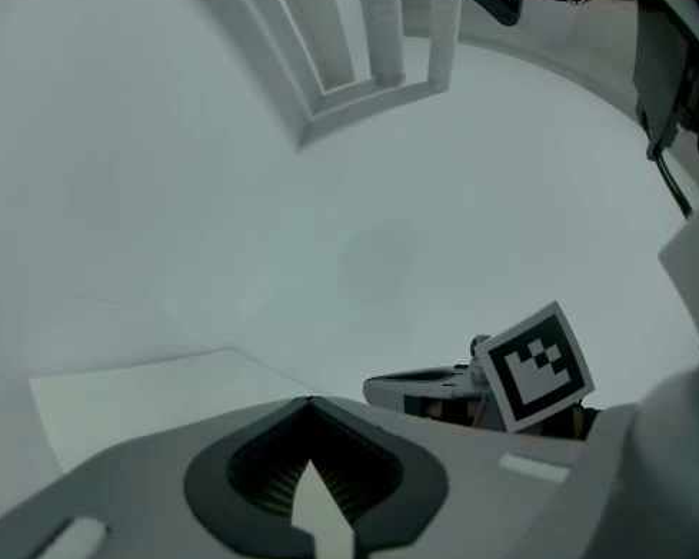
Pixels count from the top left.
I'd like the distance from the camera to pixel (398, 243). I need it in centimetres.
67.4
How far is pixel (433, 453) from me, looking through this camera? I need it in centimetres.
5.7
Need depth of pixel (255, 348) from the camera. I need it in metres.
0.683
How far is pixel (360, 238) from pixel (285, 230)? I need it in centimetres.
26.8
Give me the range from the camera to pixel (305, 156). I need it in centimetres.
77.5
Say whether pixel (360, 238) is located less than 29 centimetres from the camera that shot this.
No
